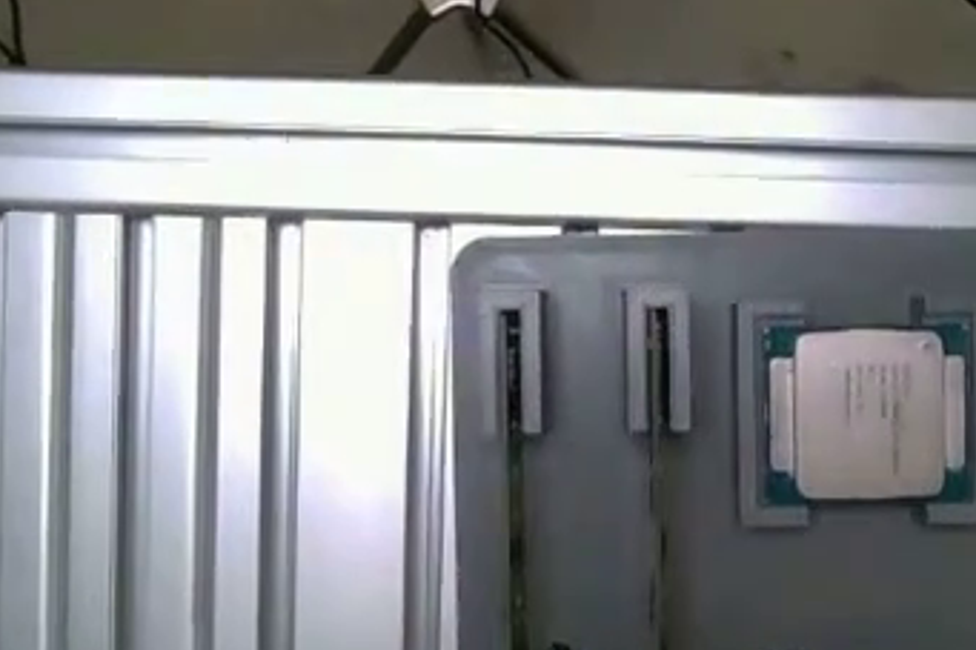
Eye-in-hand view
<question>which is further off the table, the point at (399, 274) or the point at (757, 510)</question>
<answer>It's the point at (757, 510).</answer>
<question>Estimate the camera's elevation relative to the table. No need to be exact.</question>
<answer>The camera is at 30 centimeters.</answer>
